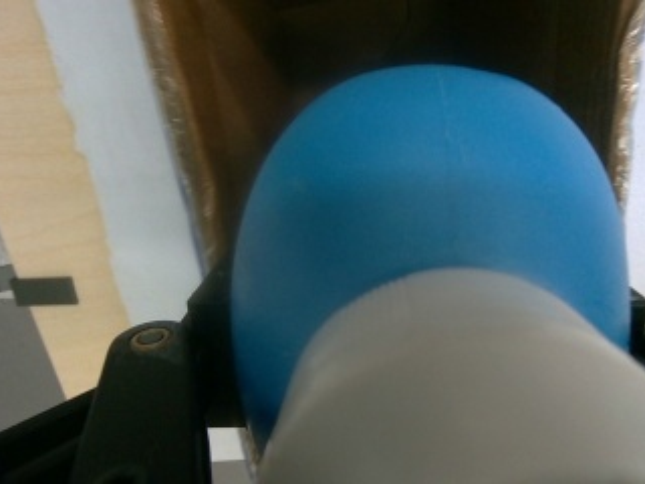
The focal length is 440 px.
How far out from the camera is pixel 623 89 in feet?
0.280

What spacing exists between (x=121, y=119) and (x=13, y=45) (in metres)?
0.077

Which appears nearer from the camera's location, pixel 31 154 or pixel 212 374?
pixel 212 374

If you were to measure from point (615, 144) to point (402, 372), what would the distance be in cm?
6.6

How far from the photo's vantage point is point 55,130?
284mm

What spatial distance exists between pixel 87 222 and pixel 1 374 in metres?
1.178

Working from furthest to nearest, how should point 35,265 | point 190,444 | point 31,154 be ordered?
1. point 35,265
2. point 31,154
3. point 190,444

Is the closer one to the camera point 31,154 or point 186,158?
point 186,158

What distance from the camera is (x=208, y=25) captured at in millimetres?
117

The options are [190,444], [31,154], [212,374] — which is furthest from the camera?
[31,154]

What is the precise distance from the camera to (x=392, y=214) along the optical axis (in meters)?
0.077

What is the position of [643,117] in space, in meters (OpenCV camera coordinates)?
(0.182, -0.070, 0.233)

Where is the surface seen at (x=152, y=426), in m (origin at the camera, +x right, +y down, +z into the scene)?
(-0.025, 0.028, 0.067)

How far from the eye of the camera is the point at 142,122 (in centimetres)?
26.8

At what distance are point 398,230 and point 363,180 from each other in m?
0.011

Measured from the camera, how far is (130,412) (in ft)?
0.230

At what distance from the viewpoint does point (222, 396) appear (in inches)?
3.81

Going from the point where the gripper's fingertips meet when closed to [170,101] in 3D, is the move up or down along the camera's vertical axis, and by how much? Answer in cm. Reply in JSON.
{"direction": "up", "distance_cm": 3.6}

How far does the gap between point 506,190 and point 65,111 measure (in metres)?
0.288

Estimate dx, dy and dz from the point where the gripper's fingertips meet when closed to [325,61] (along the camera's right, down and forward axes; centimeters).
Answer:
(-1.7, -10.5, 12.7)

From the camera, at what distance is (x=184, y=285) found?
0.300 m

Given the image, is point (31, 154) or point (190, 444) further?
point (31, 154)

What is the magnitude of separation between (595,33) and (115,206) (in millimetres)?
275

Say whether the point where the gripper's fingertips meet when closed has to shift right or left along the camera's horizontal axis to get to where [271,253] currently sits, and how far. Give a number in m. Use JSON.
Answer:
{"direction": "left", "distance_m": 0.028}

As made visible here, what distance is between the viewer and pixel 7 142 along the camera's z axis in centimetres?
29.1

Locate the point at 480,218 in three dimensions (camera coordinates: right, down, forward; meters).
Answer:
(0.028, -0.004, 0.076)

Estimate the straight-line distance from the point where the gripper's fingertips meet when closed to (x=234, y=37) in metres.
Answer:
0.090
